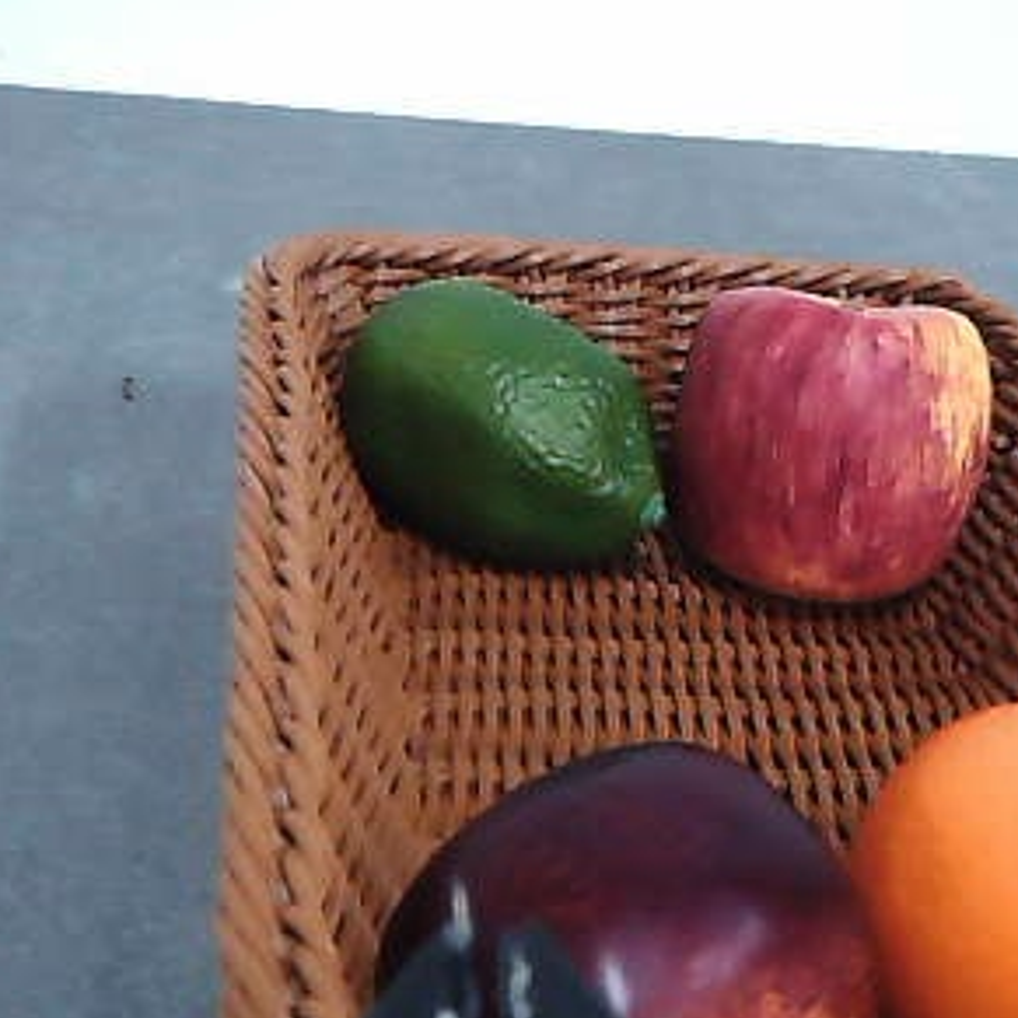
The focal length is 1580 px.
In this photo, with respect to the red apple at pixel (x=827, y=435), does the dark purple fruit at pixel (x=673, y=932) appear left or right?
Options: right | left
left
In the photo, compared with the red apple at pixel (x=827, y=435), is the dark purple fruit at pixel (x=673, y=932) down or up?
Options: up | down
down
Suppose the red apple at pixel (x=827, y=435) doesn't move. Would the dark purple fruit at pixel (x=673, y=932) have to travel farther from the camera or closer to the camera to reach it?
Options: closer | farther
farther
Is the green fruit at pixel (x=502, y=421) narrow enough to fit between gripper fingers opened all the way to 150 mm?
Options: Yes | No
Yes
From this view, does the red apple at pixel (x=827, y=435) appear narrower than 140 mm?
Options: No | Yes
Yes
